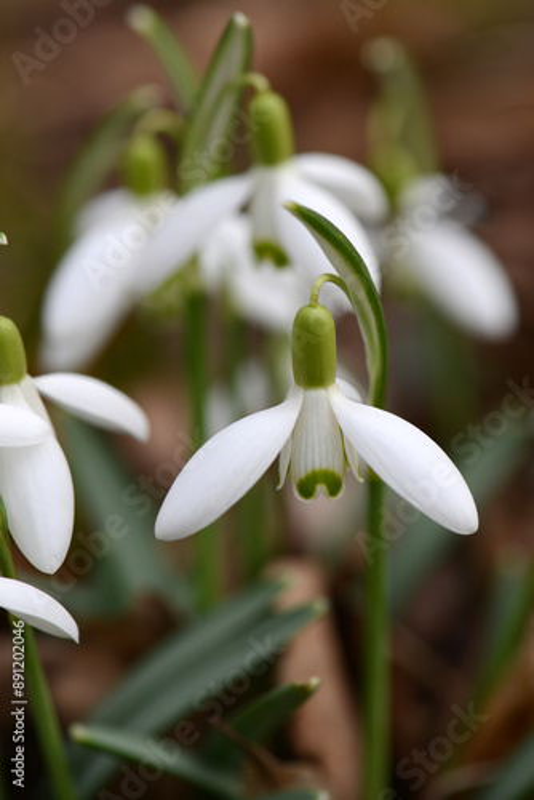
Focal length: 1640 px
**Question:** what is distance between the outer petal segment @ (93, 284) and the green leaf @ (354, 292)
Use a full sentence.
**Answer:** The straight-line distance between the outer petal segment @ (93, 284) and the green leaf @ (354, 292) is 2 in.

**Question:** Depth check: which is nearer the camera, the green flower stem @ (199, 424) or the green leaf @ (354, 292)? Use a full sentence.
**Answer:** For the green flower stem @ (199, 424) versus the green leaf @ (354, 292), closer to the camera is the green leaf.

**Question:** how far away is the green flower stem @ (199, 424) from the drooping flower head @ (315, 447)
Use a full sentence.
**Answer:** The 3D distance between the drooping flower head @ (315, 447) and the green flower stem @ (199, 424) comes to 2 in.

**Question:** farther from camera: the inner petal segment @ (317, 448) or the narrow strap-shaped leaf @ (194, 684)? Use a full sentence.
**Answer:** Between the inner petal segment @ (317, 448) and the narrow strap-shaped leaf @ (194, 684), the one lying at greater depth is the narrow strap-shaped leaf.

**Question:** Find the distance between the outer petal segment @ (93, 284) and the camera. Use a full sentence.
**Answer:** Looking through the camera, the outer petal segment @ (93, 284) is about 8 in away.

